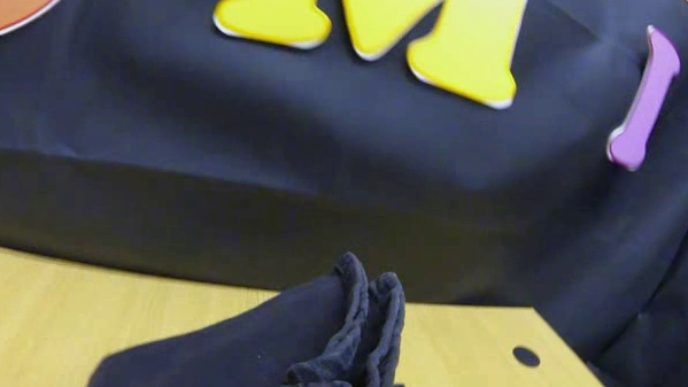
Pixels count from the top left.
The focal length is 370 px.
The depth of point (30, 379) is 219 millimetres.
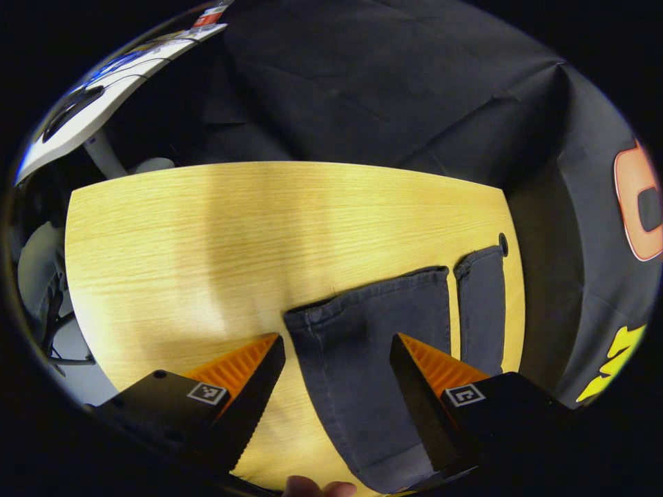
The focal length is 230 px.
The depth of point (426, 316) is 201 millimetres.
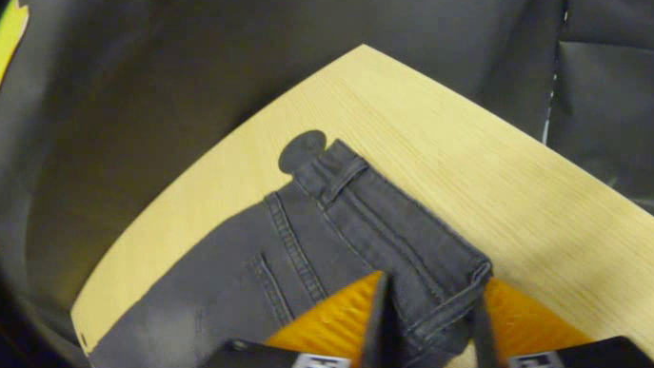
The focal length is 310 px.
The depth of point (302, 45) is 318 millimetres.
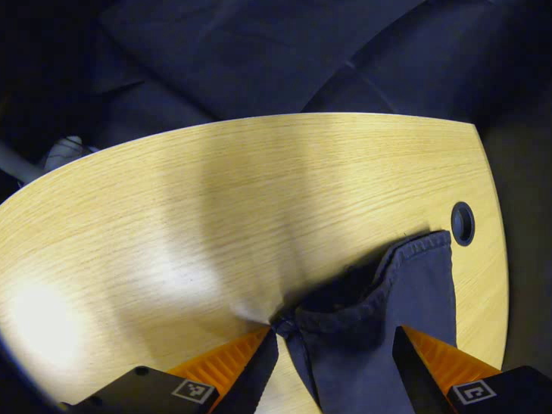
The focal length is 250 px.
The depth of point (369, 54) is 326 millimetres.
